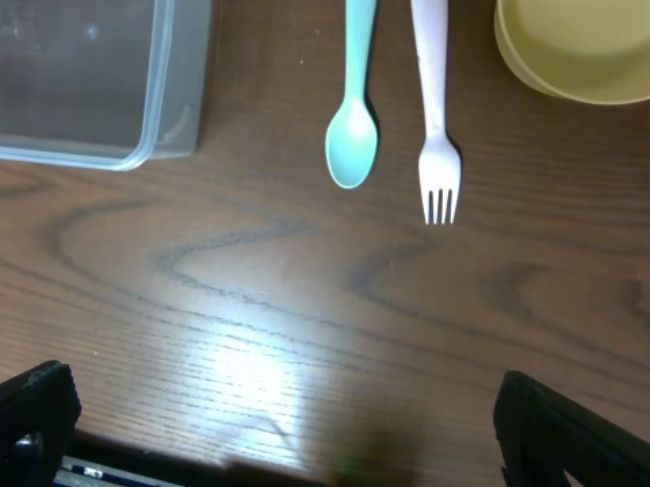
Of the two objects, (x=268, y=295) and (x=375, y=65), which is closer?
(x=375, y=65)

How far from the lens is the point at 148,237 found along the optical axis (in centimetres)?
31.4

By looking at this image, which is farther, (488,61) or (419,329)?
(419,329)

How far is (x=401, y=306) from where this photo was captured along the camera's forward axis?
0.31 metres

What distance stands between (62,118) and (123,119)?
1.91 inches

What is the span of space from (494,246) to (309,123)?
0.15 metres

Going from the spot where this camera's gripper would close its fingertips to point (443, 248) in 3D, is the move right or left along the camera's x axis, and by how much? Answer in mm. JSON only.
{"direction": "right", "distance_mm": 88}

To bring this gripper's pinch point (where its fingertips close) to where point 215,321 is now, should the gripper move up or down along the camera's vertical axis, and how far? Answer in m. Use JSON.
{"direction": "down", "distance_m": 0.023}

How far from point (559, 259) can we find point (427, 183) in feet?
0.33

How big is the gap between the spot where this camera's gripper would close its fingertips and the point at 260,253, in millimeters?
221

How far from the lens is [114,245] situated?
12.44 inches

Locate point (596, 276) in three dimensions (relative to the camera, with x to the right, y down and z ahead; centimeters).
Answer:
(17.4, 2.1, 30.1)

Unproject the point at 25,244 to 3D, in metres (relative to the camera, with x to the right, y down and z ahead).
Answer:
(-0.235, 0.001, 0.320)

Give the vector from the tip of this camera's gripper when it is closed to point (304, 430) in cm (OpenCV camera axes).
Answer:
(-0.6, 10.6, 23.5)

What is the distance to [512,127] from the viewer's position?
290 mm

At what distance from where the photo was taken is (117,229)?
314 mm

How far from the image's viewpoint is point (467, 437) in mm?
323

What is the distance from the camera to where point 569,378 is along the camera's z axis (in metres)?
0.31

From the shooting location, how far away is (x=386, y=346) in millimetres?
316

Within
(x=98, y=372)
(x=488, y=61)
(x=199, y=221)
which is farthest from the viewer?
(x=98, y=372)

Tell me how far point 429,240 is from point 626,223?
4.70 inches

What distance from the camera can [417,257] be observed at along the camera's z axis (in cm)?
30.5

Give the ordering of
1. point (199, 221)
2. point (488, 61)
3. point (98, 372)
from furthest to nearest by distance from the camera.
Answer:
1. point (98, 372)
2. point (199, 221)
3. point (488, 61)

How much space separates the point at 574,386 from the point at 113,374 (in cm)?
33.5

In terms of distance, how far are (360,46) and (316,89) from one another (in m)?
0.04

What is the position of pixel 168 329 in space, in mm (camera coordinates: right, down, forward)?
(-119, 65, 324)

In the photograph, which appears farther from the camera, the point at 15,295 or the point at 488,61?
the point at 15,295
